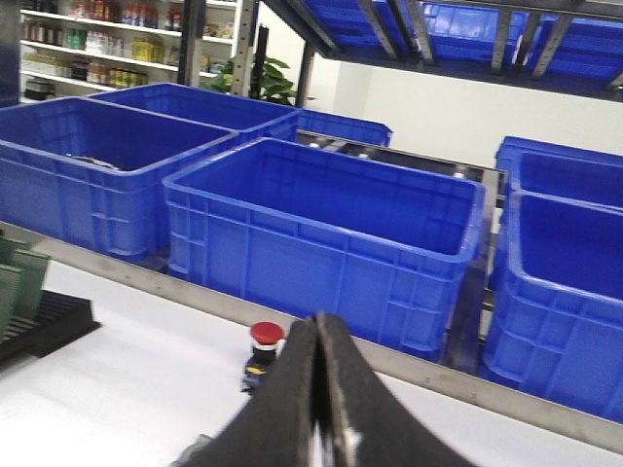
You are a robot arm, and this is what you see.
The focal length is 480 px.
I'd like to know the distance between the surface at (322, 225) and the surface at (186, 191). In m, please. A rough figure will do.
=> 0.20
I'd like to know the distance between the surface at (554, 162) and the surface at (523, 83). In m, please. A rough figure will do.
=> 1.28
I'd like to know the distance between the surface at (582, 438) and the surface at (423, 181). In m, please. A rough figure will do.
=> 0.44
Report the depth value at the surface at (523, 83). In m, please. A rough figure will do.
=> 2.16
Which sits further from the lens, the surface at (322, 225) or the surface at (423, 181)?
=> surface at (423, 181)
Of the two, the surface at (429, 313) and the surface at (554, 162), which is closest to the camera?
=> surface at (429, 313)
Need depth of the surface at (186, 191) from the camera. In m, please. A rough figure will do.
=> 0.65
